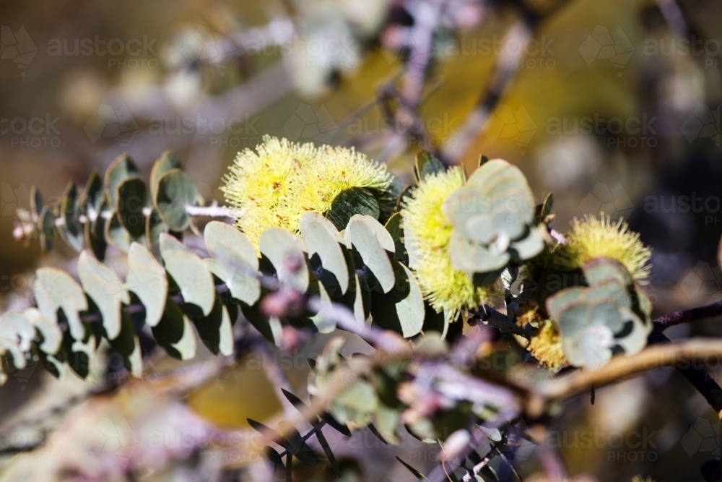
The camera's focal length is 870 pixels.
will need to grip the cluster of leaves @ (115, 209), how wide is it
1: 3.7 cm 2: 7.3 cm
Answer: 1
What is the real-world size of the cluster of leaves @ (115, 209) at its longest?
1: 7.8 cm 2: 15.1 cm
Answer: 1
Determine the length of the green leaf @ (103, 292).
1: 3.2 cm 2: 0.7 cm 3: 1.2 cm 4: 2.0 cm
Answer: 1
checking depth order, the cluster of leaves @ (115, 209) or the green leaf @ (103, 292) nearer the camera?
1: the cluster of leaves 2: the green leaf
Answer: 2
